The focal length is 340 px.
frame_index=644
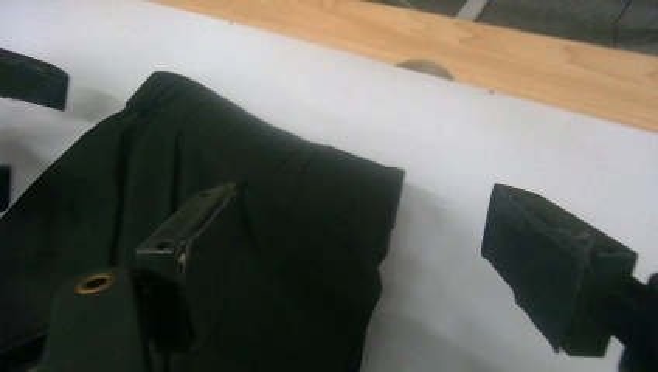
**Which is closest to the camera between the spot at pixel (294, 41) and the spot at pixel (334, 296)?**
the spot at pixel (334, 296)

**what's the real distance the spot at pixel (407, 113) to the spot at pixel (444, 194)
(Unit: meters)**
0.057 metres

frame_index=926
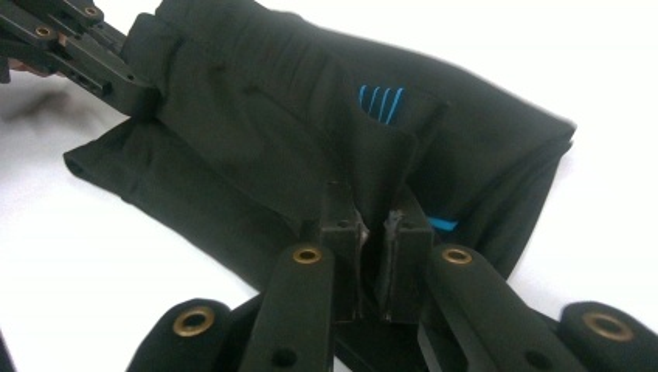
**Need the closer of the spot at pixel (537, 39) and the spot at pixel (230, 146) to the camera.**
the spot at pixel (230, 146)

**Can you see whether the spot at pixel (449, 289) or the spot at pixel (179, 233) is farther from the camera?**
the spot at pixel (179, 233)

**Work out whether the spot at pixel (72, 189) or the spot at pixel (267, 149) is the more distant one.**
the spot at pixel (72, 189)

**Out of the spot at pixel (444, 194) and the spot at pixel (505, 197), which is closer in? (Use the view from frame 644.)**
the spot at pixel (505, 197)

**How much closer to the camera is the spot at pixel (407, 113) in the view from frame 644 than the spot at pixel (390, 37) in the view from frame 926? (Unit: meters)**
0.045 metres

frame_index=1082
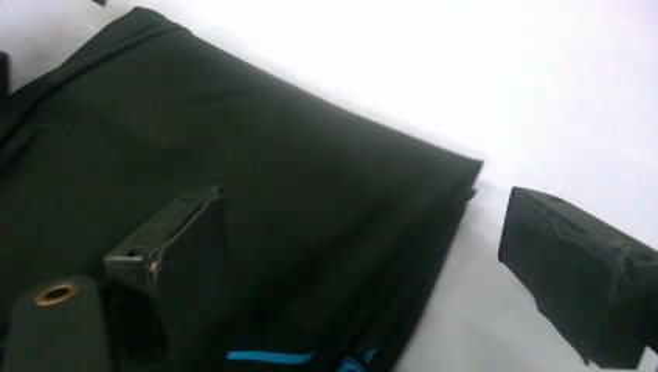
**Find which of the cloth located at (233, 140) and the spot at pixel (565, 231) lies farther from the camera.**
the cloth located at (233, 140)

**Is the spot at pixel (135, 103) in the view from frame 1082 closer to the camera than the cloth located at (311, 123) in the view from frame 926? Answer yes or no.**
no

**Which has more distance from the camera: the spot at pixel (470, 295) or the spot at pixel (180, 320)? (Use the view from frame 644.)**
the spot at pixel (470, 295)

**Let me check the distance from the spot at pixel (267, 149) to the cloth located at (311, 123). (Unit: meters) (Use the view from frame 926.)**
0.023 metres

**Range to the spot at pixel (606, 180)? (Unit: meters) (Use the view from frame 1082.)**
0.152 metres

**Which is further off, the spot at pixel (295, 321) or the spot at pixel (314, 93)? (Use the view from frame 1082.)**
the spot at pixel (314, 93)

